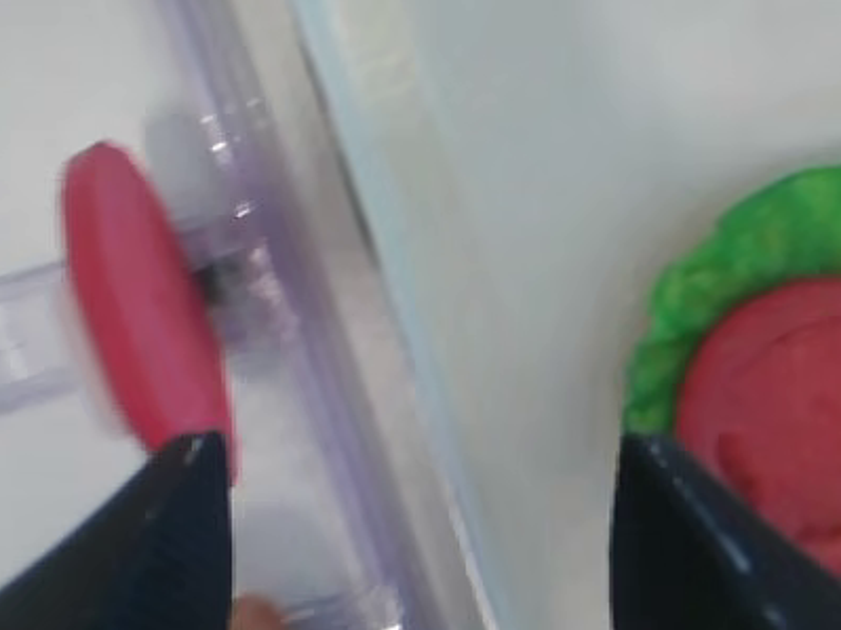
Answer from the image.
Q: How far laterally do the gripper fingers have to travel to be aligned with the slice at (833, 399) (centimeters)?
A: right: 10.3 cm
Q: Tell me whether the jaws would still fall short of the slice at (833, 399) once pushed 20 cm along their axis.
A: no
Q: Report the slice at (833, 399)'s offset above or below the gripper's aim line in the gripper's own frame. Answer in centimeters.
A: down: 6.1 cm
